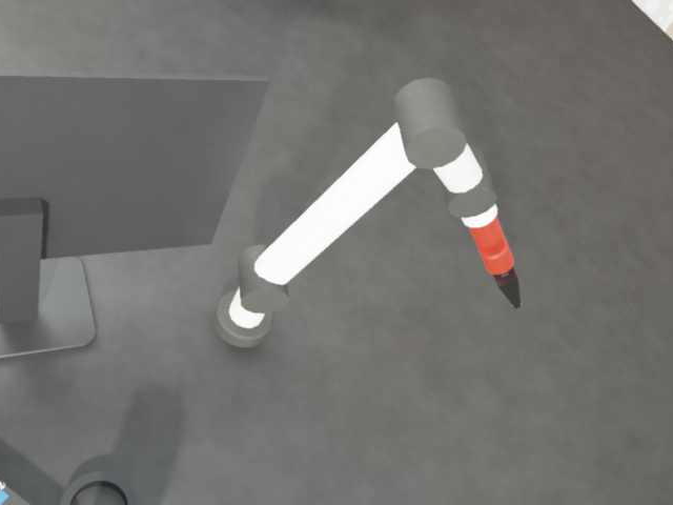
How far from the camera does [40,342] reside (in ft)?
3.560

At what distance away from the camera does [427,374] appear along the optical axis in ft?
4.293

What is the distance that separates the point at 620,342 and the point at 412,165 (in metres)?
0.852

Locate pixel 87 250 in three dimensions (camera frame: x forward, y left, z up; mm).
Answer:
(1044, 360, 2)

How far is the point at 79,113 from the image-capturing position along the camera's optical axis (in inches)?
32.11

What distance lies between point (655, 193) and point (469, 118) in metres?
0.538

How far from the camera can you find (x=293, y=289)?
131.2cm

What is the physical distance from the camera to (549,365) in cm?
142.0

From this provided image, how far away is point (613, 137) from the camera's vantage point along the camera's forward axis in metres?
1.962

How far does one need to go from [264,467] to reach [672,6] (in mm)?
2107

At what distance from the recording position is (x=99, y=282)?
118.6 centimetres

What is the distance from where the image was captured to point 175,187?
98.8cm

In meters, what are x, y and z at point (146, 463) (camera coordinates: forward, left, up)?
(1.048, 0.276, -0.306)

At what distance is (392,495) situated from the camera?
1.152m

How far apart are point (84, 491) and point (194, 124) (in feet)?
1.734

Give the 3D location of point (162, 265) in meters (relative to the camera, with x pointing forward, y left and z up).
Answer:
(1.246, 0.300, -0.023)
